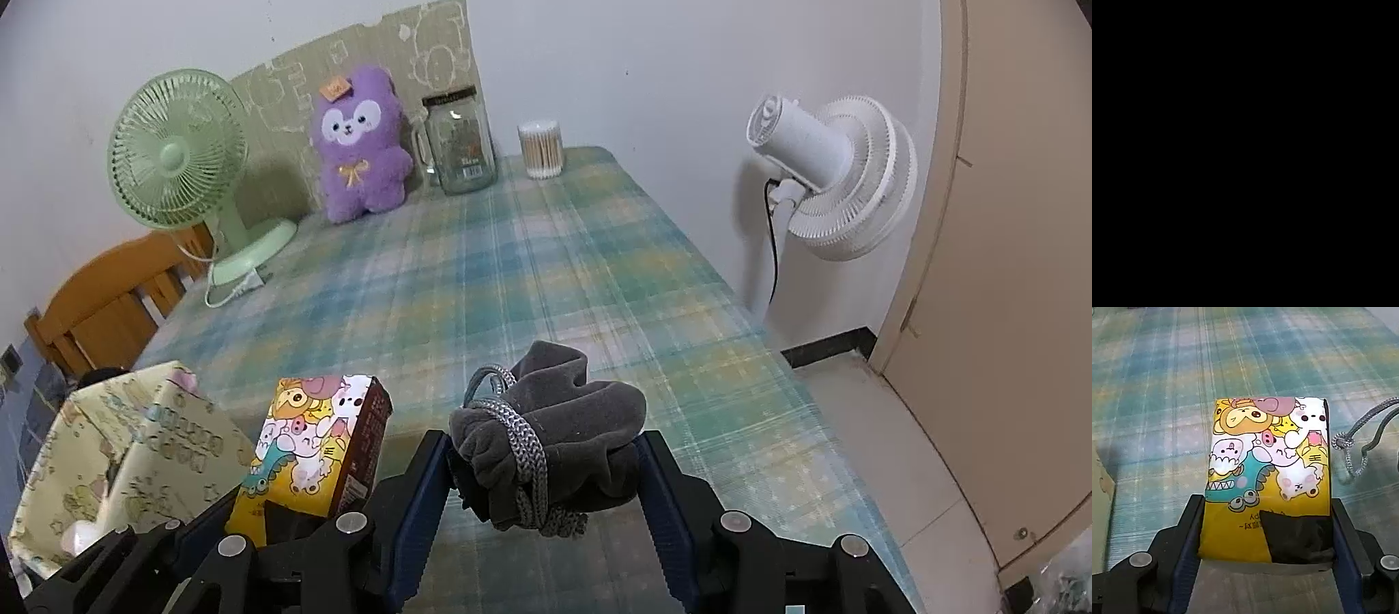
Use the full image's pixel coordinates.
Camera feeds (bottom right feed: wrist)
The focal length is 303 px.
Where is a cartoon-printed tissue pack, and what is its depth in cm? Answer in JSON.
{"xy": [1270, 470], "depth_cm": 11.1}
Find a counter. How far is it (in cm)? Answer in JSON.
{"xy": [1260, 347], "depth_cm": 36.4}
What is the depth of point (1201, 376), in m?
0.322
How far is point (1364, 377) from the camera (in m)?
0.318
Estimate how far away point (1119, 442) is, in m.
0.254
